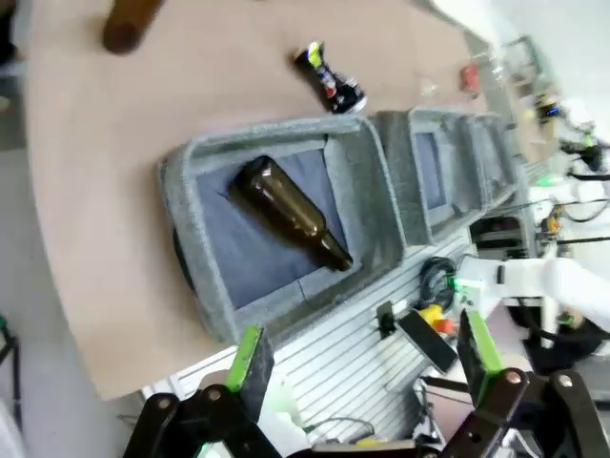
- Point <224, 116>: how much farther than the Bottle basket @ <182, 176>? I need it in cm. Round it.
= 12
- What depth would a depth sensor at the camera report for the bench @ <87, 191>? I need it in cm. Round it.
= 30
- Need depth of point <406, 413> from the camera. I need it in cm. Round it.
= 83
